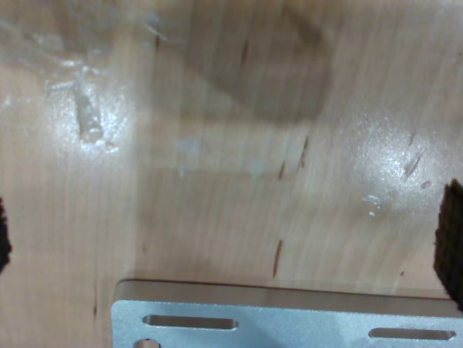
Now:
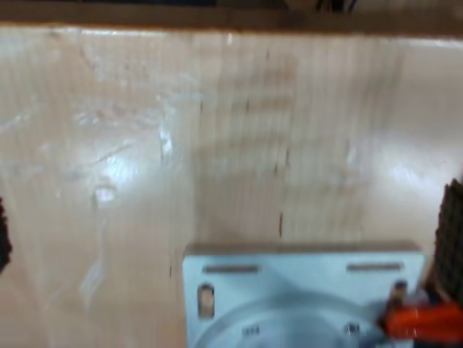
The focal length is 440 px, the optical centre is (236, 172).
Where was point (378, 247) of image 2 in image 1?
[423, 305]
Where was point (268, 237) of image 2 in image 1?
[254, 275]
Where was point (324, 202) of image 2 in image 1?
[352, 230]
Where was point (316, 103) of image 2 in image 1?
[371, 58]
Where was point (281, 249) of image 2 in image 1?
[272, 295]
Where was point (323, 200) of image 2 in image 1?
[350, 227]
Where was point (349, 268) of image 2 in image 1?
[374, 333]
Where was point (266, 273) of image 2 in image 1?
[245, 332]
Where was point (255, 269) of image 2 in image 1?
[229, 325]
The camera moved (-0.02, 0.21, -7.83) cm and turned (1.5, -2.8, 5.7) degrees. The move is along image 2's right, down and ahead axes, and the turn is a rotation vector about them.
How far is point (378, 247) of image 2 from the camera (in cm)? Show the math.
Same point in image 1: (423, 305)
Lens distortion: small
With the camera's turn undone = (423, 305) rotated by (-1.5, 2.8, -5.7) degrees = (464, 300)
Parallax in x = 464 − 378 = 86 px
Pixels from centre = 464 − 236 = 228 px
Depth = (focal length × move right − pixels from centre × move ahead) / parallax = (440 × (-0.02) − 228 × (-7.83)) / 86 = (-8.8 − (-1785.24)) / 86 = 1776.44 / 86 = 20.7 cm
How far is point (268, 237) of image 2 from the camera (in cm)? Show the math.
Same point in image 1: (254, 275)
Lens distortion: small
With the camera's turn undone = (254, 275) rotated by (-1.5, 2.8, -5.7) degrees = (287, 284)
Parallax in y = 284 − 237 = 47 px
Pixels from centre = 284 − 172 = 112 px
Depth = (focal length × move down − pixels from centre × move ahead) / parallax = (440 × 0.21 − 112 × (-7.83)) / 47 = (92.4 − (-876.96)) / 47 = 969.36 / 47 = 20.6 cm
